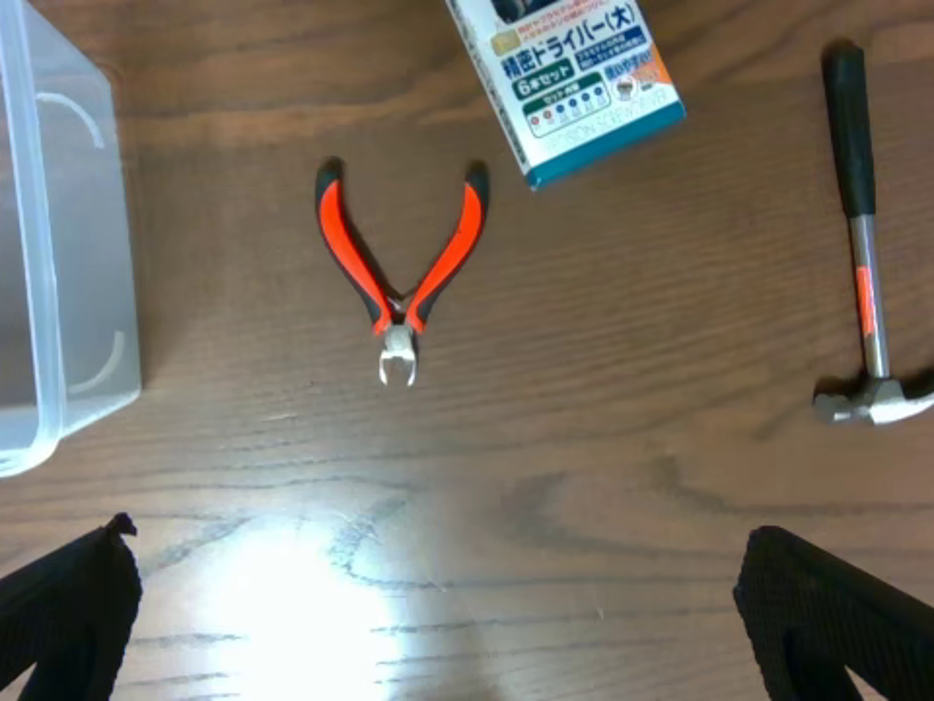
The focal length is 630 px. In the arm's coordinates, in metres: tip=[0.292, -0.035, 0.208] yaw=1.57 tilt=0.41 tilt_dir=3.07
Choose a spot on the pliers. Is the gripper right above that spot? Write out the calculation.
Pliers: pixel (395, 320)
Where the gripper would land: (420, 409)
Gap right in the image ≈ -0.012 m
Gap up in the image ≈ 0.044 m
Image right, in the arm's axes = (cos(yaw), sin(yaw)) = (cos(1.57), sin(1.57)) = (0.001, 1.000)
Image up, in the arm's axes = (-sin(yaw), cos(yaw)) = (-1.000, 0.001)
Move = gap right · image right + gap up · image up = -0.012 · (0.001, 1.000) + 0.044 · (-1.000, 0.001) = (-0.044, -0.012) m
New position = tip + move = (0.292, -0.035) + (-0.044, -0.012) = (0.248, -0.047) m
Length of the move = √((-0.044)² + (-0.012)²) = 0.046 m
Lined up (within 0.02 m)? 0.046 ≥ 0.02, so no
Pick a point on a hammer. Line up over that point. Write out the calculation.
Hammer: pixel (880, 402)
Where the gripper would land: (420, 409)
Gap right in the image ≈ 0.223 m
Gap up in the image ≈ 0.005 m
Image right, in the arm's axes = (cos(yaw), sin(yaw)) = (cos(1.57), sin(1.57)) = (0.001, 1.000)
Image up, in the arm's axes = (-sin(yaw), cos(yaw)) = (-1.000, 0.001)
Move = gap right · image right + gap up · image up = 0.223 · (0.001, 1.000) + 0.005 · (-1.000, 0.001) = (-0.005, 0.223) m
New position = tip + move = (0.292, -0.035) + (-0.005, 0.223) = (0.287, 0.188) m
Length of the move = √((-0.005)² + 0.223²) = 0.223 m
Already lined up (within 0.02 m)? 0.223 ≥ 0.02, so no
